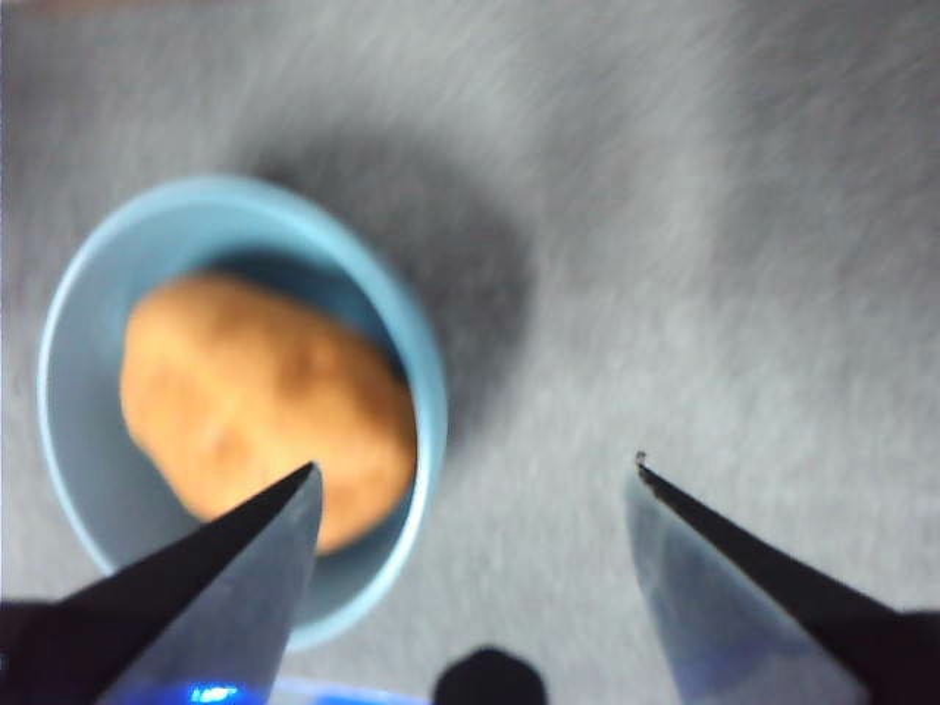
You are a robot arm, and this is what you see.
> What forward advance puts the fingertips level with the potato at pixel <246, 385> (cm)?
4.2 centimeters.
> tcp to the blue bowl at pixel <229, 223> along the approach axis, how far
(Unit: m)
0.069 meters.
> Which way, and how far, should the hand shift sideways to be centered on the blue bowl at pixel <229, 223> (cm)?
Left by 6.9 centimeters.
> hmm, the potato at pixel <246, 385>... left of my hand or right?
Left.
